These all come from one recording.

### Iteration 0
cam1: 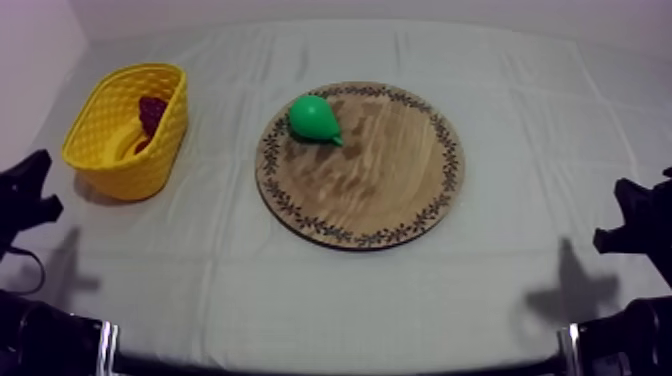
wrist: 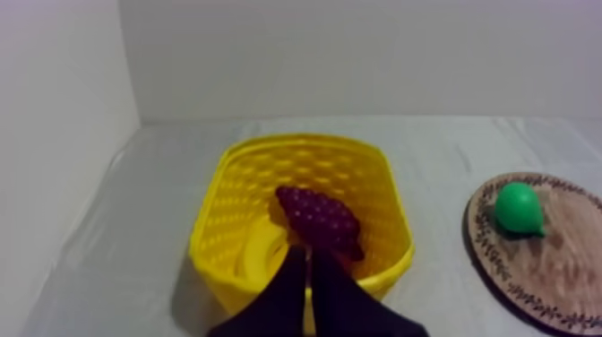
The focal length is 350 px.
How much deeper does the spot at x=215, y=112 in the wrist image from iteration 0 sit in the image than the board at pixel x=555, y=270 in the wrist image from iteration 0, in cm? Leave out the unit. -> 37.6

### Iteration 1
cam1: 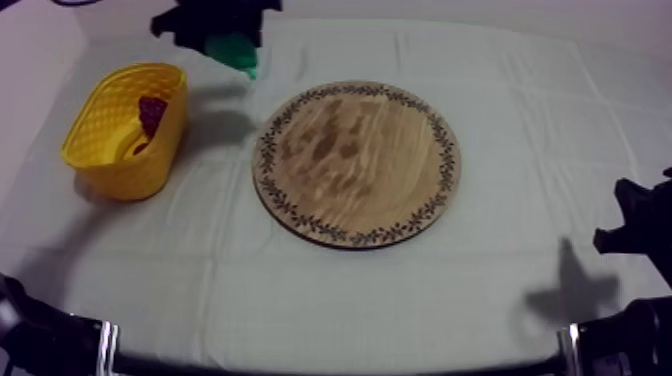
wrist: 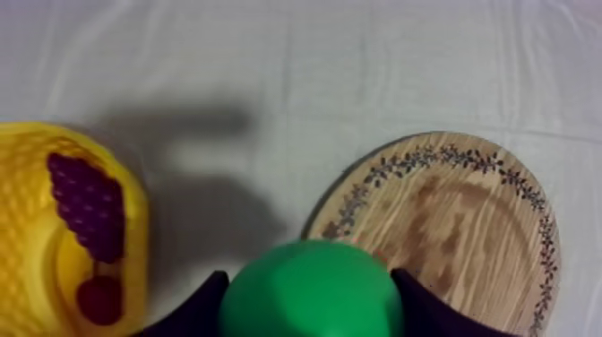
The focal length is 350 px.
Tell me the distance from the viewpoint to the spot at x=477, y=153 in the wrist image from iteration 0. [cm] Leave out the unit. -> 56.3
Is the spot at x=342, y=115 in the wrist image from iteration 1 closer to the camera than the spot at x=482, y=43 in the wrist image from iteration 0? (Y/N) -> Y
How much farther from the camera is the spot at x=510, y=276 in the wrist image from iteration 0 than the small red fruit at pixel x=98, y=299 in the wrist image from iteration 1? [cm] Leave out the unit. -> 5.8
